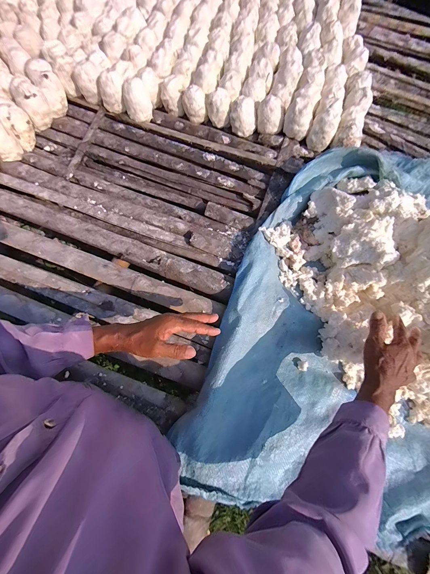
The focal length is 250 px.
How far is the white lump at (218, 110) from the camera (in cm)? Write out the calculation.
Edges: (220, 87), (216, 127)
Real span ≈ 13.1 cm
Span in pixels = √((220 - 216)² + (127 - 87)²) = 40 px
Depth = focal length · real span / span in pixels = 250 · 13.1 / 40 = 81.9 cm
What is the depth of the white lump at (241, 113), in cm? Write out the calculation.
Edges: (243, 95), (242, 137)
Real span ≈ 13.3 cm
Span in pixels = √((243 - 242)² + (137 - 95)²) = 42 px
Depth = focal length · real span / span in pixels = 250 · 13.3 / 42 = 79.2 cm
